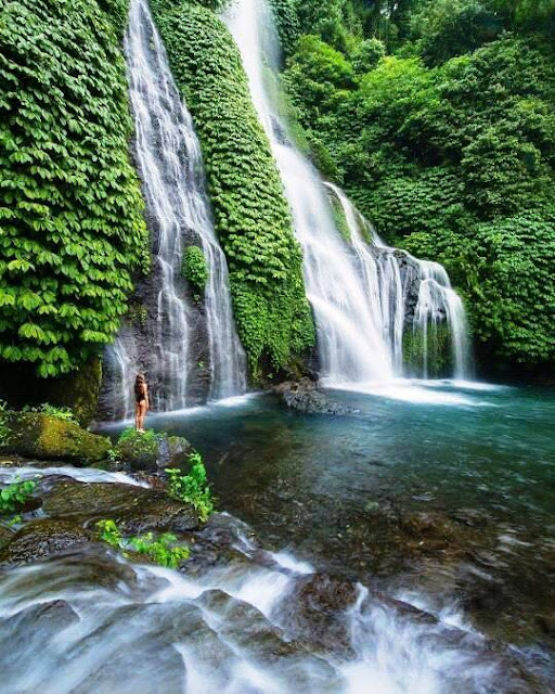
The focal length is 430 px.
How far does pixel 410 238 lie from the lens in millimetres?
15492

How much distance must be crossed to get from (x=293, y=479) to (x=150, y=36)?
44.6 feet

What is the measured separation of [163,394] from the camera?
26.8 feet

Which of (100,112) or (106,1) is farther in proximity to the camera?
(106,1)

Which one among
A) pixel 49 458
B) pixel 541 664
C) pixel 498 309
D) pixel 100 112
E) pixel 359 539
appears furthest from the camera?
pixel 498 309

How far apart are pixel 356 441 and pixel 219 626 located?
452 cm

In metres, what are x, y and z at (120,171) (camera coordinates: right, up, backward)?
(-2.54, 2.83, -6.96)

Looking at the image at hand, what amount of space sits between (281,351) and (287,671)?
27.3 ft

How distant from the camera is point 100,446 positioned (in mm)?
5020

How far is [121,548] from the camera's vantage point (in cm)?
297

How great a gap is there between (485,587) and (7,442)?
4.65 metres

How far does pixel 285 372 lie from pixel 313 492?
5.99 m

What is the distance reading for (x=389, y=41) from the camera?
23.8 m

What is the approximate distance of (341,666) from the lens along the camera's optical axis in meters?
2.24

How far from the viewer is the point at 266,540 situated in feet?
12.0

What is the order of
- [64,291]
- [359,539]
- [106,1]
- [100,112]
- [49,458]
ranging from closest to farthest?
[359,539], [49,458], [64,291], [100,112], [106,1]

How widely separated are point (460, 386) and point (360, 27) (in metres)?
21.0

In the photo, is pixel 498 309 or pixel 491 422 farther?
pixel 498 309

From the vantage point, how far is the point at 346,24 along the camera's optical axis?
74.6 feet

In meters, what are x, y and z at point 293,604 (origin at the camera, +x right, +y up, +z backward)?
(0.10, -1.62, -2.71)

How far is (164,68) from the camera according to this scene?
1223 centimetres

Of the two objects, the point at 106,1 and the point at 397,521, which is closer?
the point at 397,521

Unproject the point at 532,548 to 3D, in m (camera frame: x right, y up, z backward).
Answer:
(2.13, -1.68, -3.59)
